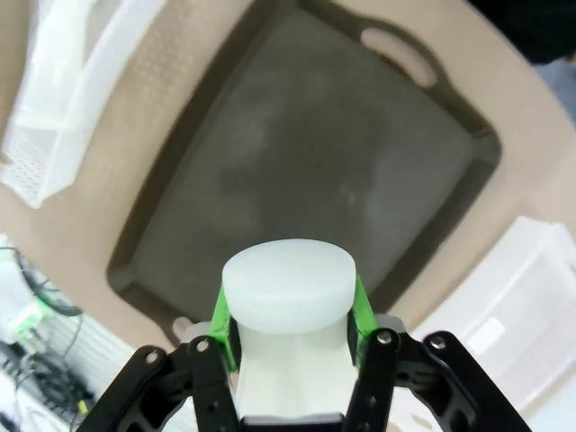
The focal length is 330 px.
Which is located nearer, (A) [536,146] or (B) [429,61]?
(B) [429,61]

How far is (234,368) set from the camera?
111 millimetres

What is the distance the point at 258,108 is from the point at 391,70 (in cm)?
13.4

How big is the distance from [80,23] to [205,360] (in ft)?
1.30

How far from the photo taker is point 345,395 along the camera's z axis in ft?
0.42

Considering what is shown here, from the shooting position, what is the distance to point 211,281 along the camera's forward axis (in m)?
0.35

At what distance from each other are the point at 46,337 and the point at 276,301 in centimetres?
76.8

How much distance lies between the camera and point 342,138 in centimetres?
30.0

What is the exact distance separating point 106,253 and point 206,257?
13.3cm

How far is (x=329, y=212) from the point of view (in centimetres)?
32.2

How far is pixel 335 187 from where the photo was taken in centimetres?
31.5

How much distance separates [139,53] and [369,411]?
1.187 ft

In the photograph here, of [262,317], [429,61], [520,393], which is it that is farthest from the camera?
[520,393]

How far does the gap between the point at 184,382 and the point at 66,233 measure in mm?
359

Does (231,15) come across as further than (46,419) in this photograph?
No

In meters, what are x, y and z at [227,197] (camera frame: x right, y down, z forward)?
(-0.062, -0.026, 0.324)

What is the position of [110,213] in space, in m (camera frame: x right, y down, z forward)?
(-0.207, -0.011, 0.340)

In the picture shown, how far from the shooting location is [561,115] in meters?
0.28

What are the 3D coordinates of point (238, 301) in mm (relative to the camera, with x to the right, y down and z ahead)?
(-19, 29, 118)

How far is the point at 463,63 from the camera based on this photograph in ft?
0.89

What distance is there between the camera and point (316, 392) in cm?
12.3

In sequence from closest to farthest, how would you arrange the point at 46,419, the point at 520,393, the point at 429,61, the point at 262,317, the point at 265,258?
1. the point at 262,317
2. the point at 265,258
3. the point at 429,61
4. the point at 520,393
5. the point at 46,419

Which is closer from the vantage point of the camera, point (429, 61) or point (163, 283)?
point (429, 61)
